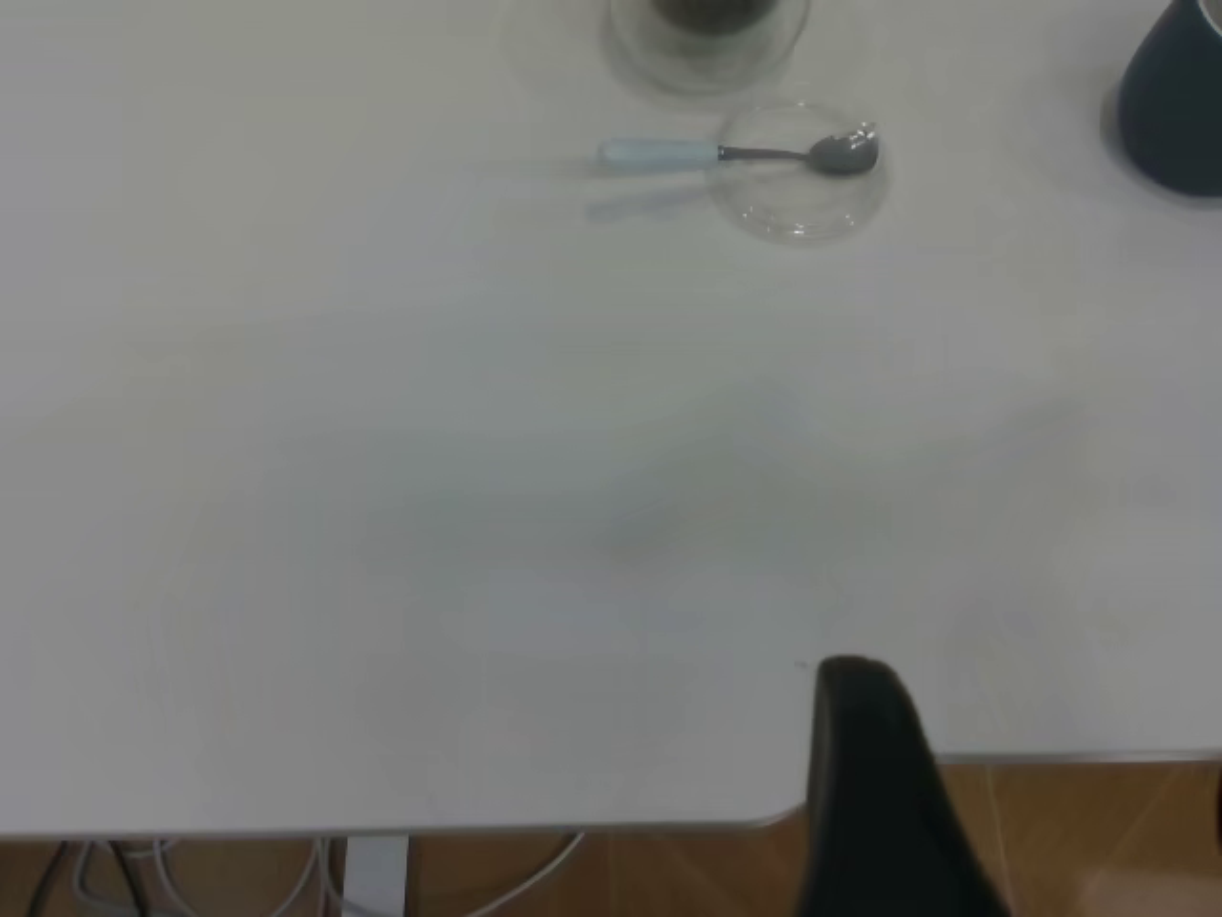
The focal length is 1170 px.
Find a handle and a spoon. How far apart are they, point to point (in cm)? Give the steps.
Handle: at (621, 153), depth: about 57.9 cm
Spoon: at (842, 153), depth: about 58.0 cm
Difference in the image plane: about 10.9 cm
Depth difference = 58.0 - 57.9 = 0.1 cm
Straight-line distance = sqrt(difference in the image plane^2 + depth difference^2) = sqrt(10.9^2 + 0.1^2) = 10.9 cm
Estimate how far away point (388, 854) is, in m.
1.374
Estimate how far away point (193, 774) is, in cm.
44.5
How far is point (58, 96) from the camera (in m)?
0.584
